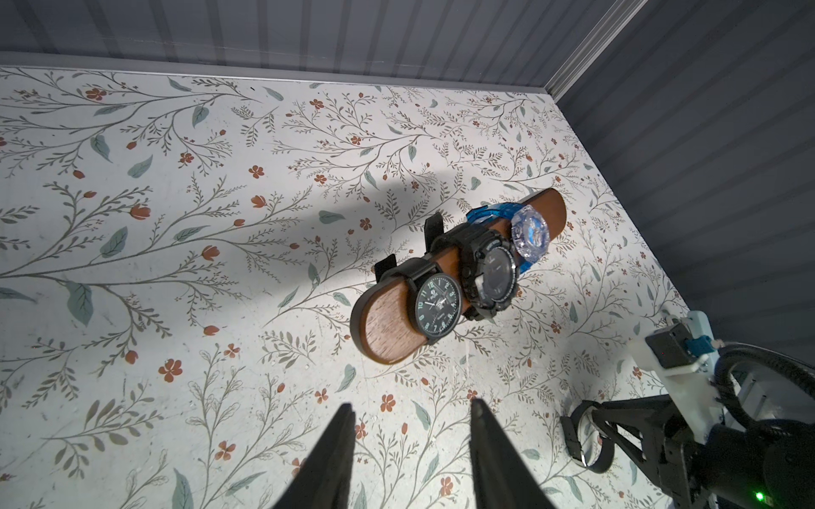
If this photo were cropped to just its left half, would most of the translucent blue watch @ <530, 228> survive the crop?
No.

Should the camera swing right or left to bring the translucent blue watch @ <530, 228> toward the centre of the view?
Right.

